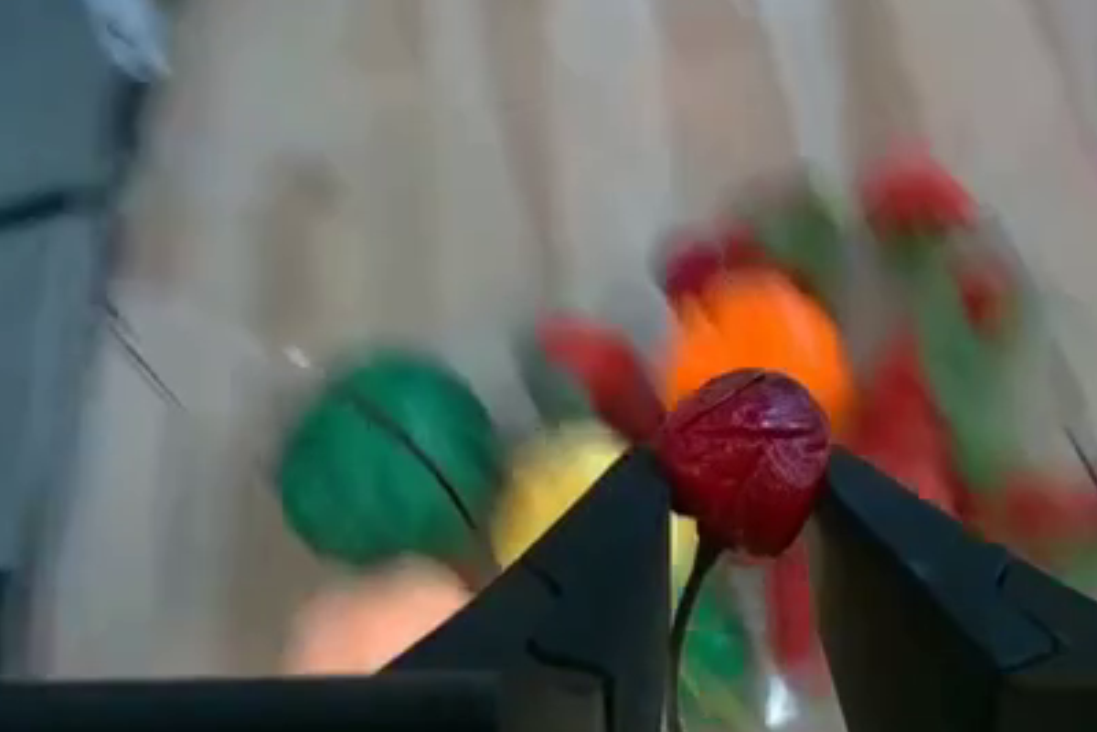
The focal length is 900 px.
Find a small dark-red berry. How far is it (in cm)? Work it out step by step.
Pixel: (744, 456)
Endpoints: (709, 535), (774, 372)
Span in pixels = √((774 - 709)² + (535 - 372)²) = 175 px
Physical span ≈ 2.0 cm
Distance from the camera = focal length · physical span / span in pixels = 900 · 2.0 / 175 = 10.3 cm
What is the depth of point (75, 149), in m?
0.391
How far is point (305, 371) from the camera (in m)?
0.315
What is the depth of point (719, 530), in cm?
9.9
